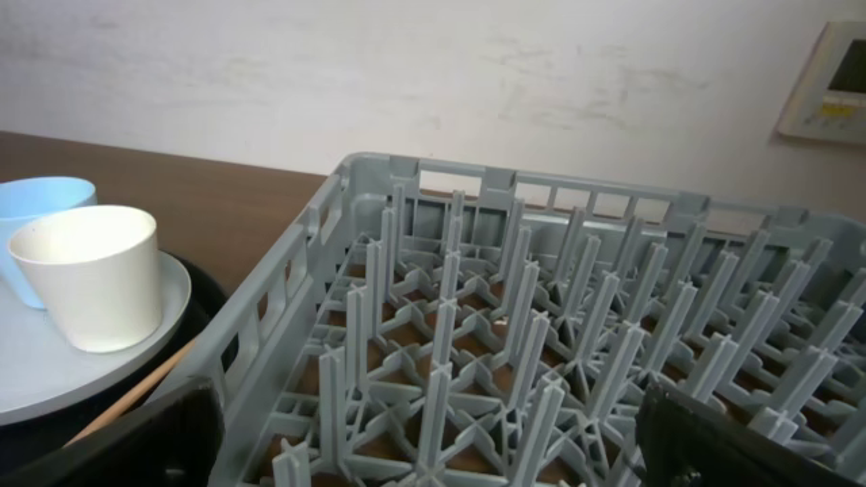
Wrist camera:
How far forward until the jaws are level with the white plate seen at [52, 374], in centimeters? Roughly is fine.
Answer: 15 cm in the pointing direction.
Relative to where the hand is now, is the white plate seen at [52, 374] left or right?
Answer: From what I can see, left.
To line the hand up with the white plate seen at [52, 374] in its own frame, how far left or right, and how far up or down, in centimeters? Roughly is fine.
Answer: The gripper should go 25 cm to the left and 13 cm down.
